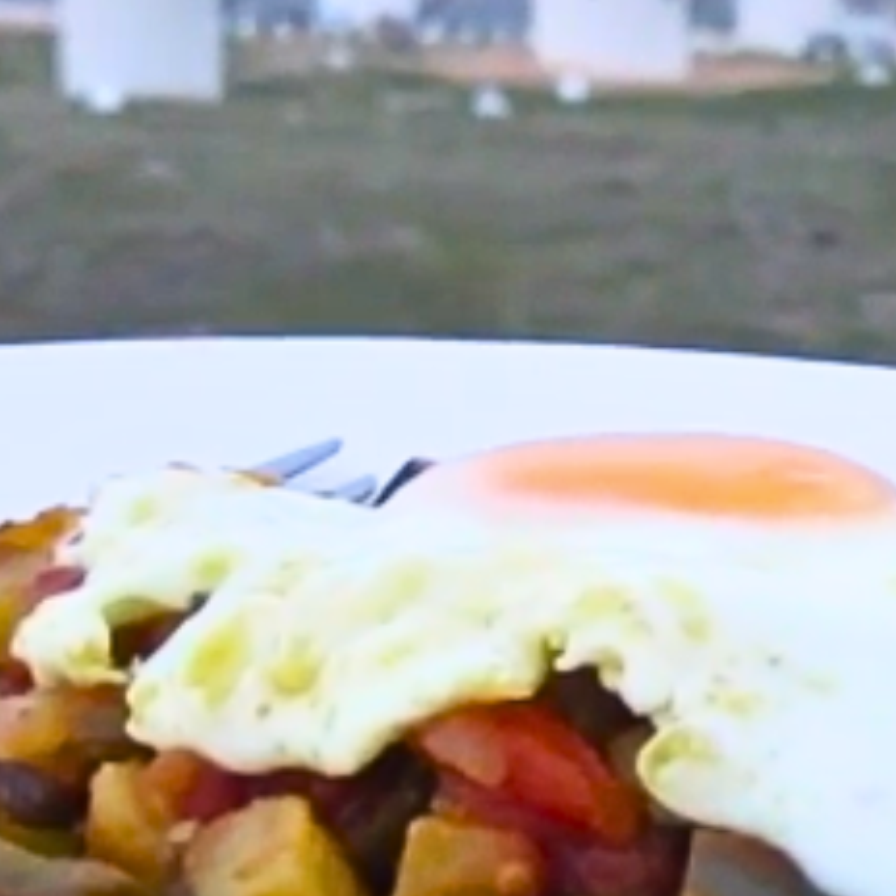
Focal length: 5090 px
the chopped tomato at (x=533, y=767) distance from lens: 17.1 inches
